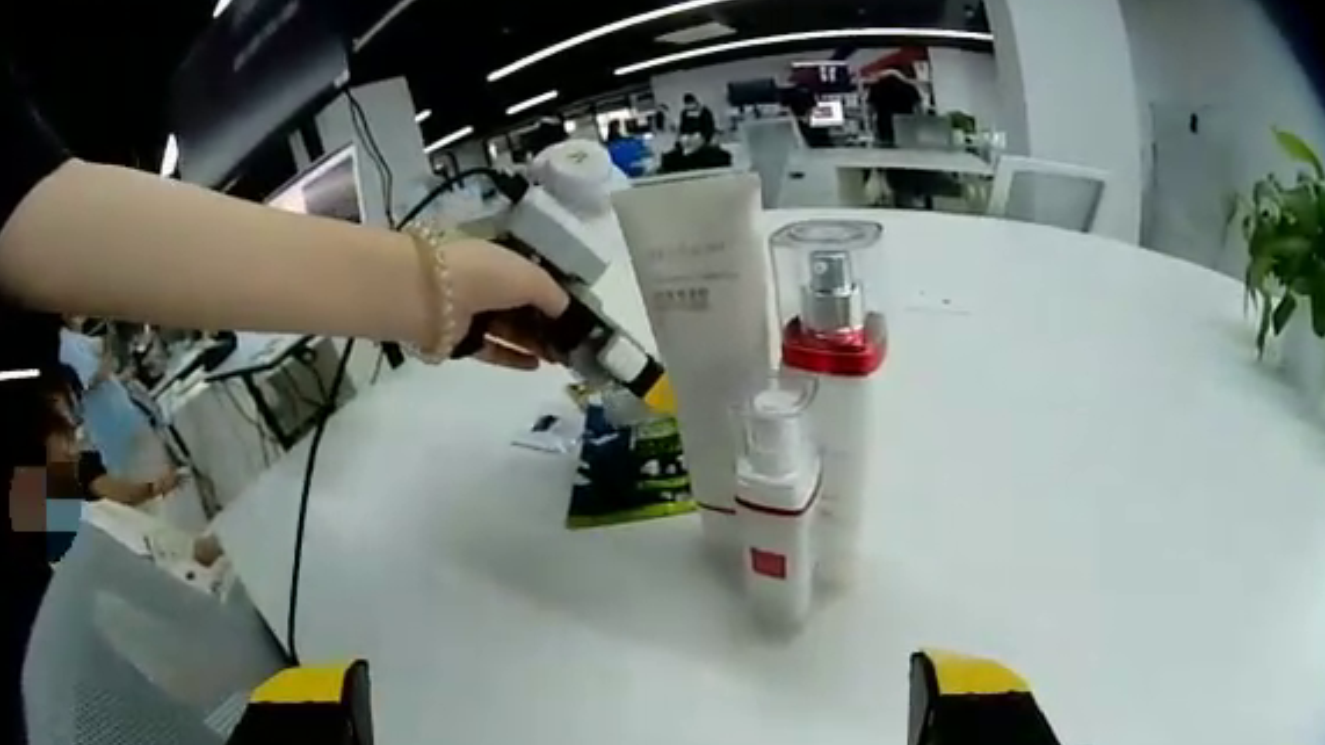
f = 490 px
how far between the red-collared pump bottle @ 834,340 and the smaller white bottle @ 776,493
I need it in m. roughly 0.058 metres
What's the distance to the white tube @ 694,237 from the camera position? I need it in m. roughly 0.174 metres
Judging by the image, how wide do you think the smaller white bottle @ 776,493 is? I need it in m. roughly 0.029 metres
